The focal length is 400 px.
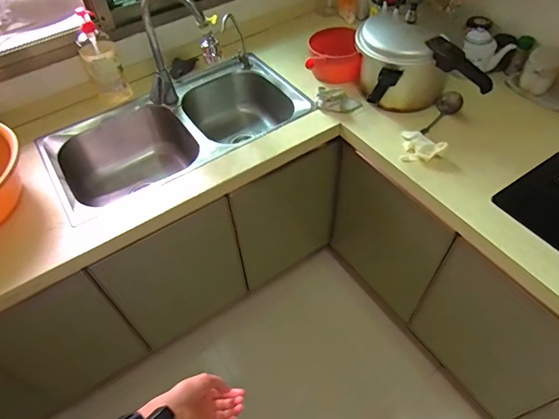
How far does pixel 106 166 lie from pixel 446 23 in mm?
1145

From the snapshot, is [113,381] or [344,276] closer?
[113,381]

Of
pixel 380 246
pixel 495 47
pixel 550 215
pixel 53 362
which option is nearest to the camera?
pixel 550 215

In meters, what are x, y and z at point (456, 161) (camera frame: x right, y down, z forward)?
(0.452, -0.123, 1.037)

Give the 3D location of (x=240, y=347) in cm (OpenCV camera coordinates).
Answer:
(-19.3, 66.6, 190.3)

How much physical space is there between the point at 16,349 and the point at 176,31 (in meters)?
1.122

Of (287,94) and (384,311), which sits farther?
(384,311)

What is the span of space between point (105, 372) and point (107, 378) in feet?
0.078

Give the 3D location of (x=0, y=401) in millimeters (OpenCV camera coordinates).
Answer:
(-913, 628, 1264)

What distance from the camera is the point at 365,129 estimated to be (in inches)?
44.69

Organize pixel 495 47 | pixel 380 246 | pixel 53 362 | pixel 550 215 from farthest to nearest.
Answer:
pixel 380 246
pixel 53 362
pixel 495 47
pixel 550 215

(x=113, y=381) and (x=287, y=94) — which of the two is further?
(x=113, y=381)

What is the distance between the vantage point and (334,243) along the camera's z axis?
5.997ft

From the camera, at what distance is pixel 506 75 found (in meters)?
1.230

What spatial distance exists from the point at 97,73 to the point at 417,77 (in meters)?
0.907

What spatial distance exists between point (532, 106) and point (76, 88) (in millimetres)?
1311

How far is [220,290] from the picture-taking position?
4.675 ft

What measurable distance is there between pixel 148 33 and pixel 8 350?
1.070 m

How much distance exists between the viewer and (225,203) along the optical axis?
1.138 meters

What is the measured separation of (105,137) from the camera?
1.218m

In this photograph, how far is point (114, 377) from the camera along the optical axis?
1.438 m

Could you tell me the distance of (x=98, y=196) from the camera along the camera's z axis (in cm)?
126.7

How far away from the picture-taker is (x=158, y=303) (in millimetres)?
1394
